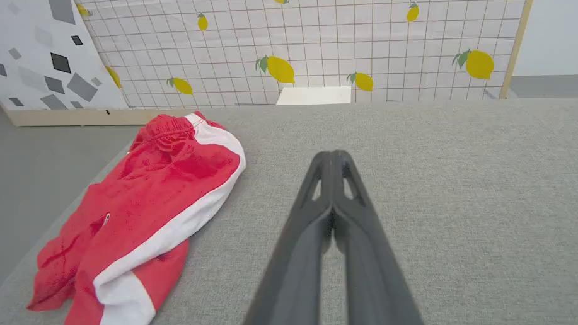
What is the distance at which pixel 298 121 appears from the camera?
0.41 meters

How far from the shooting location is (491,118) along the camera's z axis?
1.163 feet

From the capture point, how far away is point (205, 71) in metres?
0.97

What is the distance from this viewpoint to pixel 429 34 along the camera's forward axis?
779 millimetres

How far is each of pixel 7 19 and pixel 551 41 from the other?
1.73m

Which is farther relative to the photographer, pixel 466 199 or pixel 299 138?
pixel 299 138

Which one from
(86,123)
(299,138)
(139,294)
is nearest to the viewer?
(139,294)

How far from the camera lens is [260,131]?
397 millimetres

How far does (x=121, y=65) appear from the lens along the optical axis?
1.01 metres

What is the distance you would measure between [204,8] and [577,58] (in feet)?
3.95

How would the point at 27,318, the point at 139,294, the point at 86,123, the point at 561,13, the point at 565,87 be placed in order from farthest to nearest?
the point at 86,123 > the point at 565,87 > the point at 561,13 > the point at 27,318 > the point at 139,294

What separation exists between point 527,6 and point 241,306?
0.93 m

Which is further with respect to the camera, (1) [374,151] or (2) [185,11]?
(2) [185,11]

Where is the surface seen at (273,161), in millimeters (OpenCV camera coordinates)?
(-17, -2, 342)

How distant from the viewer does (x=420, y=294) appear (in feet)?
0.69

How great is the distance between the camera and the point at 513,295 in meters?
0.20

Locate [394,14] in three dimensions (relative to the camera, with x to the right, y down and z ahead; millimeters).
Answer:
(278, -393, 761)

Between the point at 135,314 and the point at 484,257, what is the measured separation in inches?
9.84

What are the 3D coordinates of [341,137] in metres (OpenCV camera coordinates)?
(0.063, -0.031, 0.362)

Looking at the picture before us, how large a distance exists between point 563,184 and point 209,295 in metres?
0.32

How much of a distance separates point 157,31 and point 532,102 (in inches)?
37.23

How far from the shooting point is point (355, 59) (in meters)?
0.86

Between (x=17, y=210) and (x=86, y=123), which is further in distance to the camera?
(x=86, y=123)
